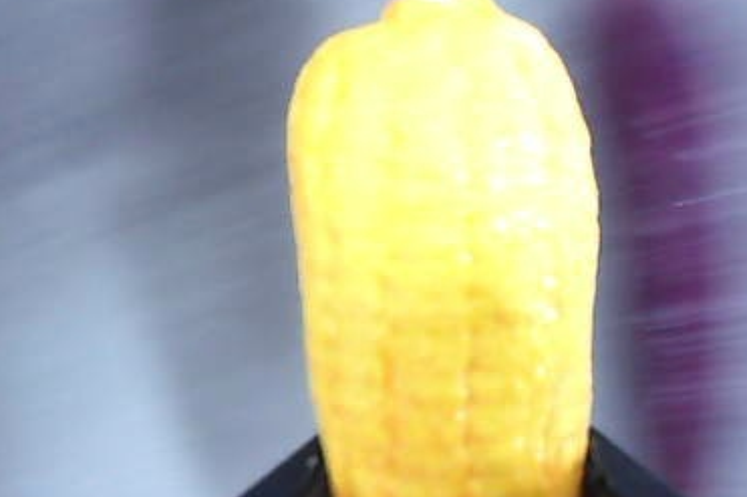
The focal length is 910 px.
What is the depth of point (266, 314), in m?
0.21
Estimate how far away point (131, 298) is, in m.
0.20
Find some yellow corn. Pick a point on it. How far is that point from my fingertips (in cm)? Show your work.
Where the fingertips would meet: pixel (455, 461), depth ~ 13.3 cm
Yellow corn: pixel (443, 184), depth ~ 9.6 cm
Forward = object depth - fingertip depth = 9.6 - 13.3 = -3.7 cm
Right of the fingertips ~ -0.1 cm
Down from the fingertips ~ -3.7 cm
Distance = sqrt(forward**2 + right**2 + down**2) = sqrt((-3.7)**2 + (-0.1)**2 + (-3.7)**2) = 5.2 cm
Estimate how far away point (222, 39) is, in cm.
20.9
